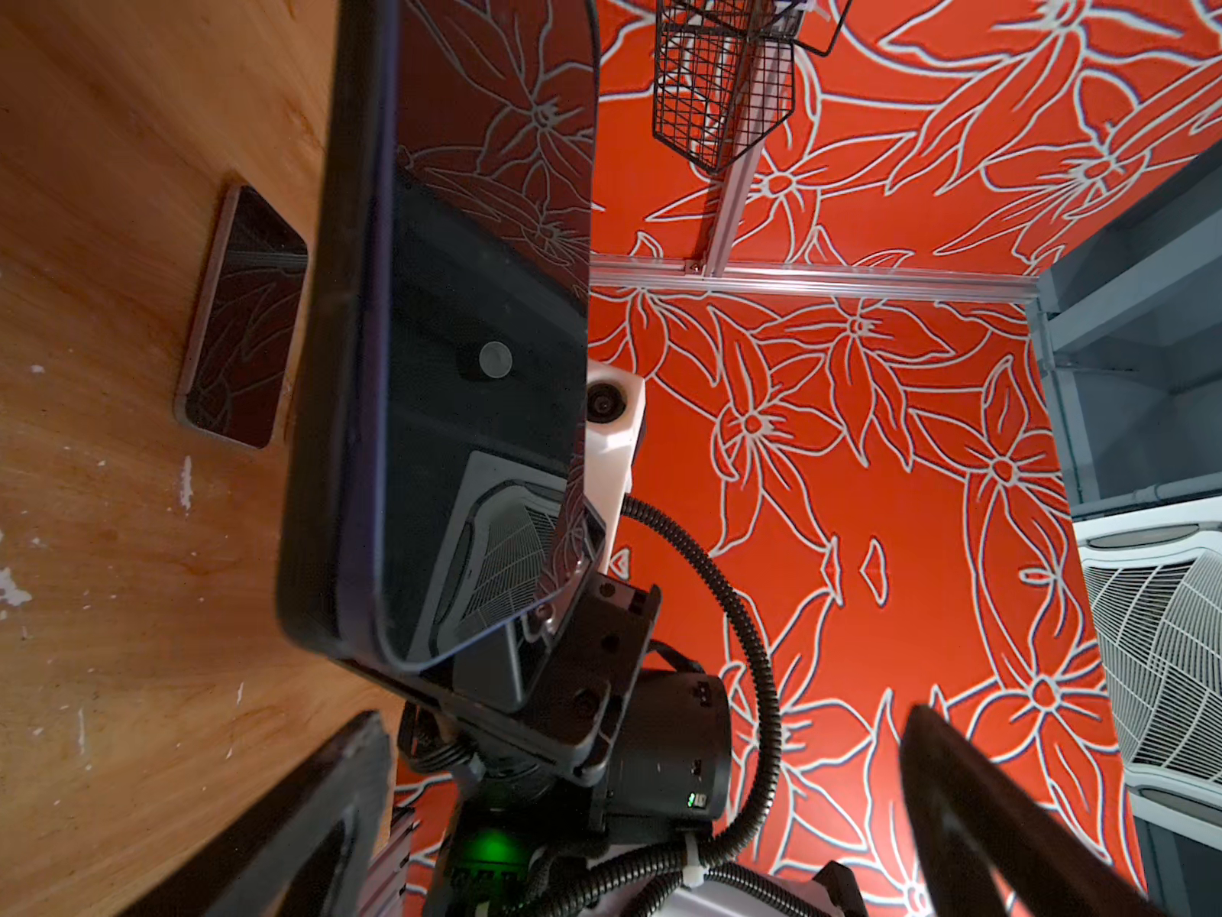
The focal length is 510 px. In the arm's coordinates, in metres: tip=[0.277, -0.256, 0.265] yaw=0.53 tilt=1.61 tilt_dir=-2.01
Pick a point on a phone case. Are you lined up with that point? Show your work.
Phone case: at (341, 358)
Going straight down, the gripper lands: left of the image
Error right in the image ~ 0.029 m
Error up in the image ~ -0.057 m
Image right, in the arm's axes = (cos(yaw), sin(yaw)) = (cos(0.53), sin(0.53)) = (0.863, 0.506)
Image up, in the arm's axes = (-sin(yaw), cos(yaw)) = (-0.506, 0.863)
Move = error right * image right + error up * image up = 0.029 * (0.863, 0.506) + (-0.057) * (-0.506, 0.863) = (0.054, -0.035) m
Goal = tip + move = (0.277, -0.256) + (0.054, -0.035) = (0.331, -0.291) m
Distance to move = sqrt(0.054**2 + (-0.035)**2) = 0.064 m
Lined up (within 0.02 m)? 0.064 >= 0.02, so no
